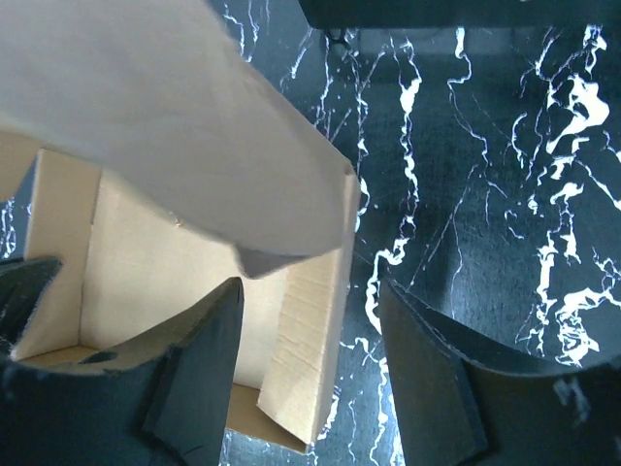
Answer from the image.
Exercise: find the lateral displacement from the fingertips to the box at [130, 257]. Left by 17.0 centimetres.
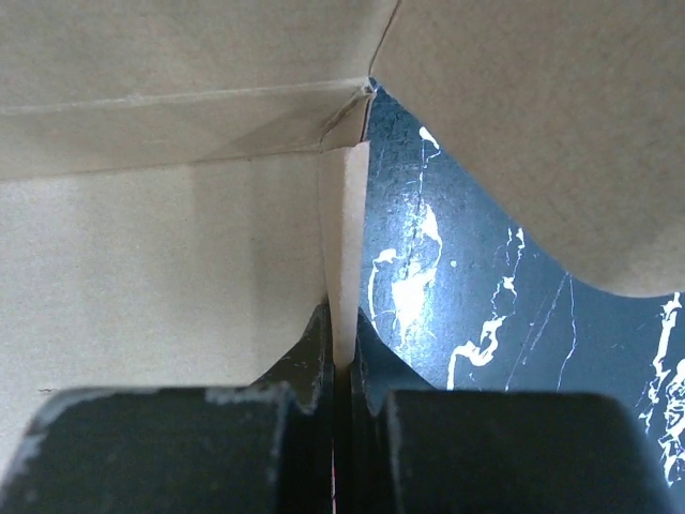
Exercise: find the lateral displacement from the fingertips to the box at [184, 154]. Left by 4.6 centimetres.
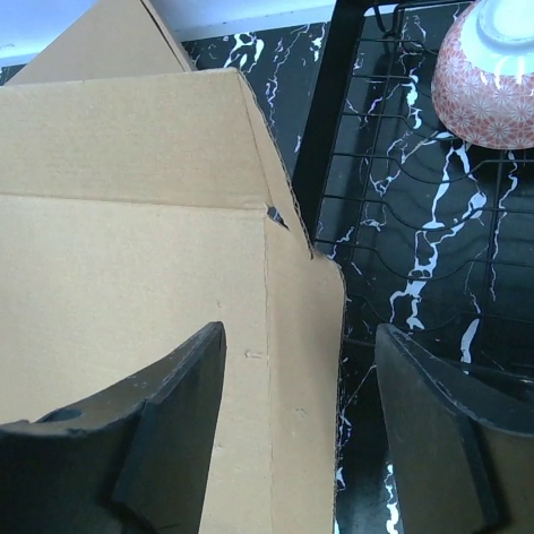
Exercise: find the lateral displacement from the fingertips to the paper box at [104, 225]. Left by 10.5 centimetres.
